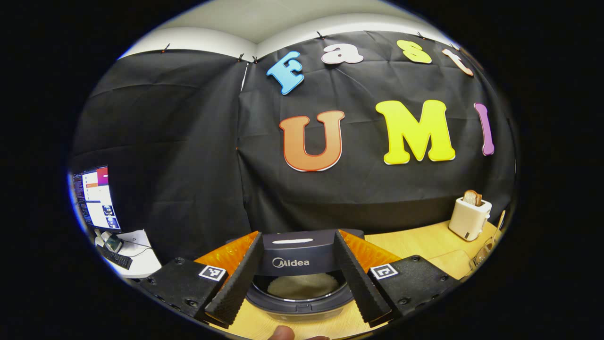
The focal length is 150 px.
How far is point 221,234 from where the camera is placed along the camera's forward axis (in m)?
0.648

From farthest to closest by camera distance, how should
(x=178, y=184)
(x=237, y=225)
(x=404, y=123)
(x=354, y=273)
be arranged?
(x=237, y=225)
(x=178, y=184)
(x=404, y=123)
(x=354, y=273)

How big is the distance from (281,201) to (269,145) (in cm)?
32.3

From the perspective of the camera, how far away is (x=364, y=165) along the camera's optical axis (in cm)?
56.1

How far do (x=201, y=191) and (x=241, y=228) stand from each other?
1.039 feet

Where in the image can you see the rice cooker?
[299, 283]

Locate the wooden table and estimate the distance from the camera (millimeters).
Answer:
[415,243], 391 millimeters

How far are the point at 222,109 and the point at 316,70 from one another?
1.889 ft

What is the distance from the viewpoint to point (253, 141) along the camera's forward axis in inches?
29.24

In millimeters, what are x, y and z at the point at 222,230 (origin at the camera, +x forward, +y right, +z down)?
(657, -421, 355)

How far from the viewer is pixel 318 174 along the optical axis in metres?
0.636

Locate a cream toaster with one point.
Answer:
(469, 218)

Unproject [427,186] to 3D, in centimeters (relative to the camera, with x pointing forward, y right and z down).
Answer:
(44.3, 50.9, 6.9)

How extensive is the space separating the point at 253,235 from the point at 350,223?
1.859 feet

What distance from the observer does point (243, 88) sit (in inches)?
30.90

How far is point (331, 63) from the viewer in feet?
1.889

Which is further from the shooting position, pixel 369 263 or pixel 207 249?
pixel 207 249

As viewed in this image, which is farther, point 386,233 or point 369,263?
point 386,233

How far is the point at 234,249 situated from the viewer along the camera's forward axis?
4.00 inches

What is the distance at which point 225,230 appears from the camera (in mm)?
670
